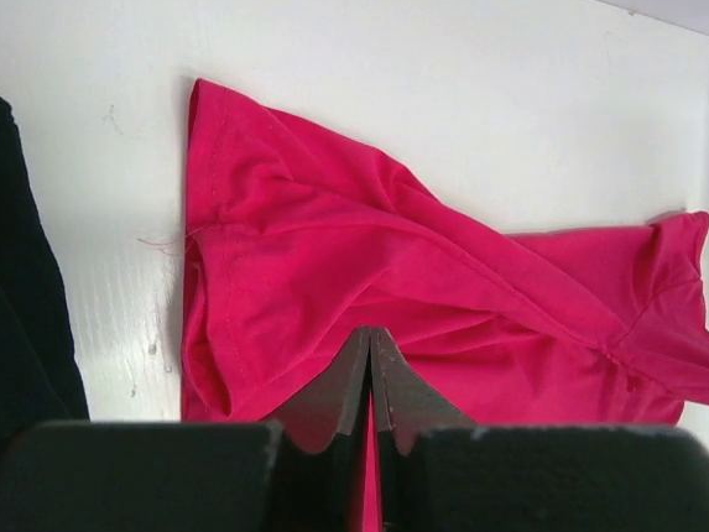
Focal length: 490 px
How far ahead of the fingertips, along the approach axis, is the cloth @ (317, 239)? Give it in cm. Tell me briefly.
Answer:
11.9 cm in the pointing direction.
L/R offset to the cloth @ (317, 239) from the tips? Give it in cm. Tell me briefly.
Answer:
Should be 3.2 cm to the left.
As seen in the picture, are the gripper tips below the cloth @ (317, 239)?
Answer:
Yes.
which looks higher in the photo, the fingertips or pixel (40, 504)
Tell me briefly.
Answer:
In the photo, the fingertips appear higher than pixel (40, 504).
